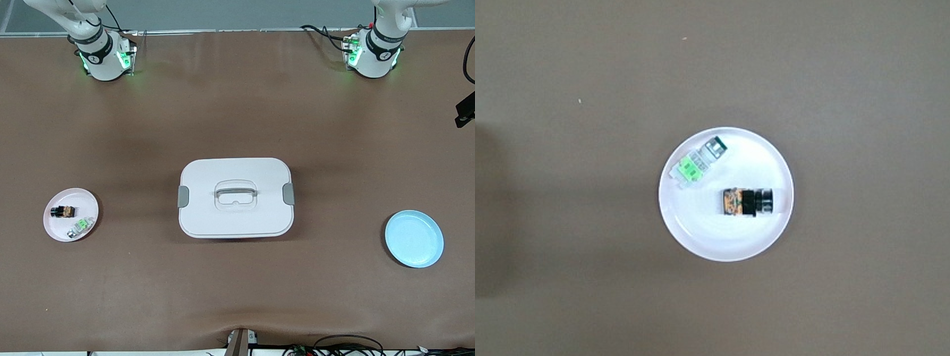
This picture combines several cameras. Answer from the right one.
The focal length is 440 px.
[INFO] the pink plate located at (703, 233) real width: 19 cm
